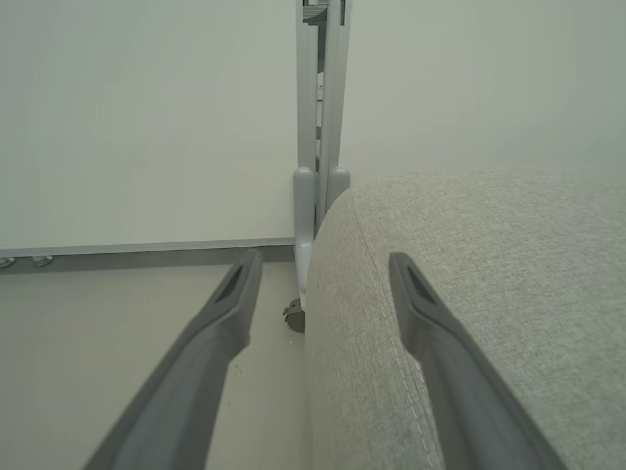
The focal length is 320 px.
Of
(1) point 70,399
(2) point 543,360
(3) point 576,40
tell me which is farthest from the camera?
(3) point 576,40

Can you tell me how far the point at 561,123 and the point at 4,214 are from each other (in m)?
1.086

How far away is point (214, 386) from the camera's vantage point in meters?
0.074

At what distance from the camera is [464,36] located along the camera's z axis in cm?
50.5

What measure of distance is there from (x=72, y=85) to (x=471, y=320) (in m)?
0.627

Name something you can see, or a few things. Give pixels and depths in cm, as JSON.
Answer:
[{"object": "grey metal frame leg", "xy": [303, 221], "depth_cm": 65.0}, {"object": "grey seat", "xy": [548, 273], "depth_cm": 17.9}]

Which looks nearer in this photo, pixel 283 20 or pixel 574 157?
pixel 283 20

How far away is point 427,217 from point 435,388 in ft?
0.618

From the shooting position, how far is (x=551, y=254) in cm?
19.1

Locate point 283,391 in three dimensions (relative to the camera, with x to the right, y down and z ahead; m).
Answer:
(-0.045, 0.238, 0.480)

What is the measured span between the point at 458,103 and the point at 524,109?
13.5 centimetres

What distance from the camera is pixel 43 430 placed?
0.426m

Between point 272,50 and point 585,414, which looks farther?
point 272,50

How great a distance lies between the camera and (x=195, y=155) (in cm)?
56.9

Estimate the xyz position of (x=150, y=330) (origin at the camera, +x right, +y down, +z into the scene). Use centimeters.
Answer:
(-29.2, 17.3, 56.9)

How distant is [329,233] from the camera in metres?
0.317

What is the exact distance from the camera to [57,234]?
0.623 m

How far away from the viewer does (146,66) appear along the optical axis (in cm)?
48.5
